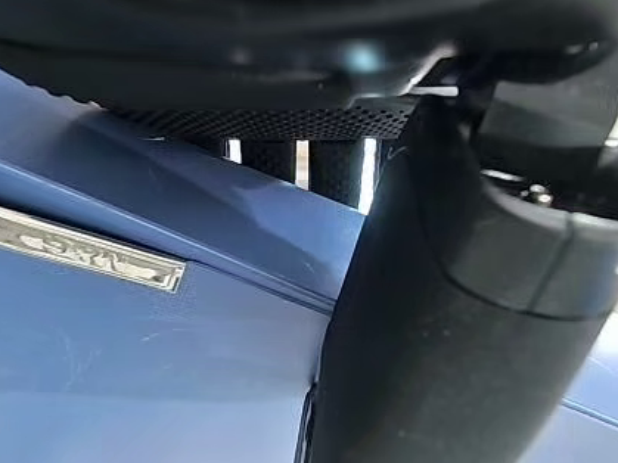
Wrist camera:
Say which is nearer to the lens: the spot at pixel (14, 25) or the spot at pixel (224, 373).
spot at pixel (14, 25)
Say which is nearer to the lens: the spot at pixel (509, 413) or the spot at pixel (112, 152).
spot at pixel (509, 413)
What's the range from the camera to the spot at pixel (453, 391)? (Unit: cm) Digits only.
7
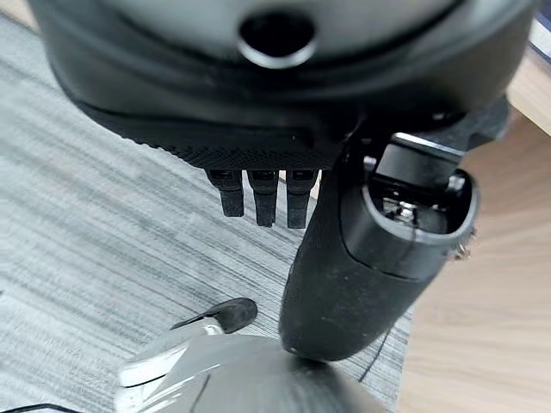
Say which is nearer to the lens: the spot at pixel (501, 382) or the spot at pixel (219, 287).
spot at pixel (501, 382)
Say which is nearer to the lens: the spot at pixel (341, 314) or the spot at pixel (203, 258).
spot at pixel (341, 314)
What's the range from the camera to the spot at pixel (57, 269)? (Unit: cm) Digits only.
50
